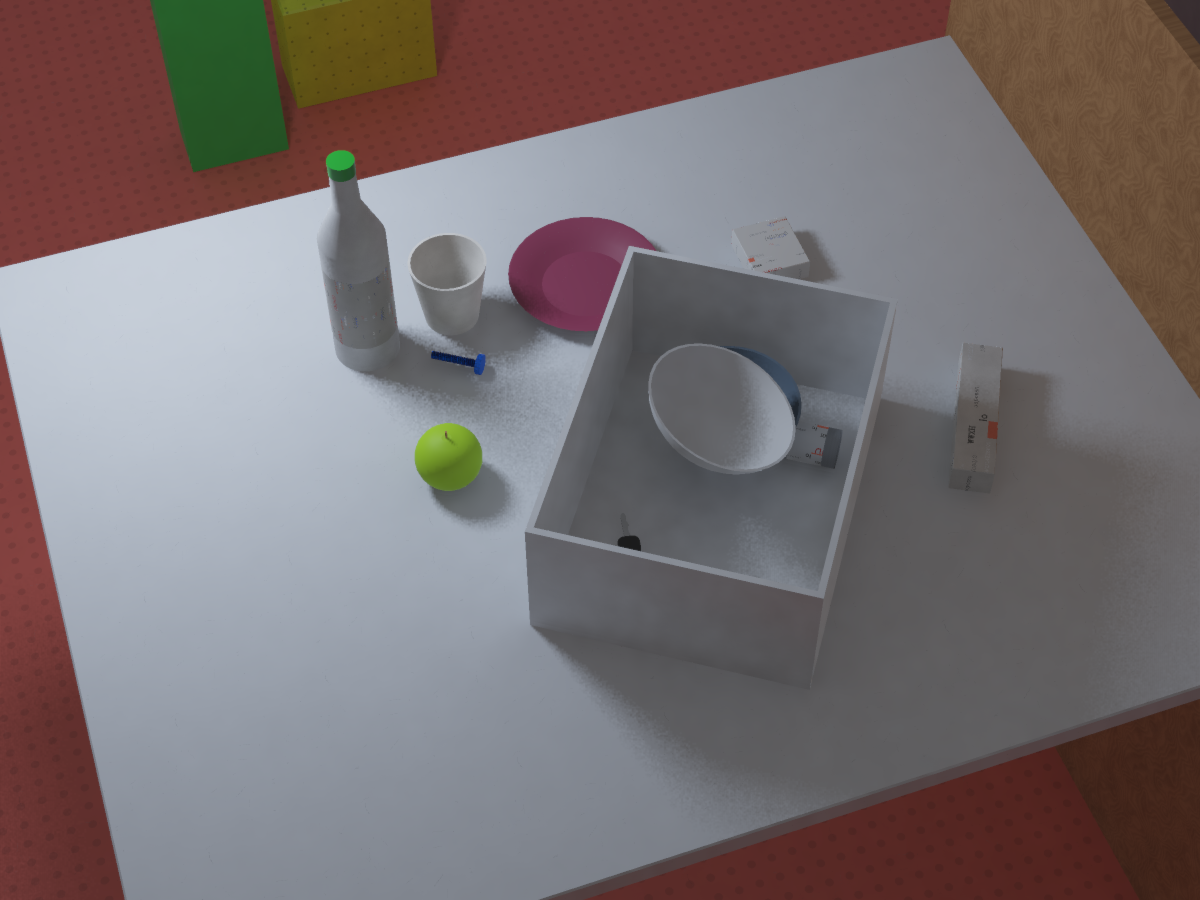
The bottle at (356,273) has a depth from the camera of 219 cm.
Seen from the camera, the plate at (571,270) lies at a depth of 241 cm.
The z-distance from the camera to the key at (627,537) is 217 cm.
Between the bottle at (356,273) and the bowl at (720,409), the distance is 42 cm.
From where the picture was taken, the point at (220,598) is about 213 cm away.
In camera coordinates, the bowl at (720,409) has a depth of 218 cm.
